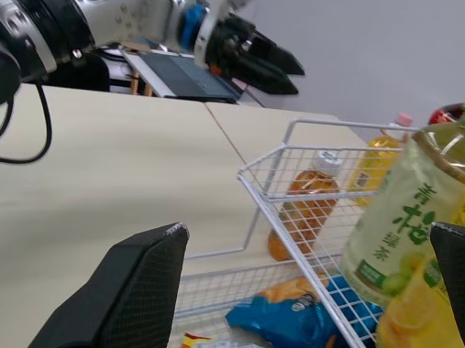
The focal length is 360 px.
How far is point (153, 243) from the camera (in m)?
0.078
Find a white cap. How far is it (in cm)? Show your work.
Position in the image: (325, 162)
Edge pixels: (316, 156), (340, 168)
Span in pixels = sqrt((340 - 316)^2 + (168 - 156)^2) = 27 px
Real span ≈ 3.0 cm
Depth = focal length * real span / span in pixels = 360 * 3.0 / 27 = 40.0 cm
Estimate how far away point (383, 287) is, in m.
0.236
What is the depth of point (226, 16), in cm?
35.1
